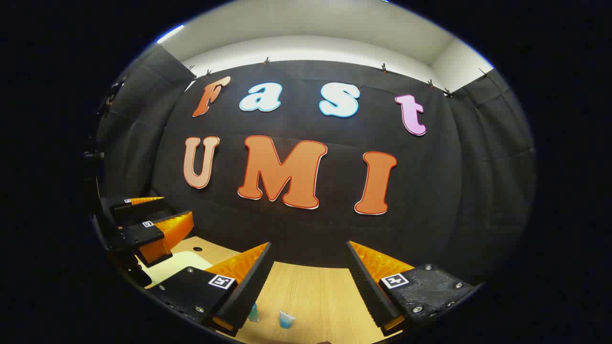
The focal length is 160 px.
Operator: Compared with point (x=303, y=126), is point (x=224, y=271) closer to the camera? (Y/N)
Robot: Y.
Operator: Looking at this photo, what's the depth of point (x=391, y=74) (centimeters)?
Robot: 57.8
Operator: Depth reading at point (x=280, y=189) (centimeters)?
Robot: 59.4
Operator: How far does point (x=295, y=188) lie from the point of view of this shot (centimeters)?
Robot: 59.0
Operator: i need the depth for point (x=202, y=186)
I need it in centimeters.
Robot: 61.3
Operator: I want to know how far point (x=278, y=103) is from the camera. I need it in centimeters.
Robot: 61.8
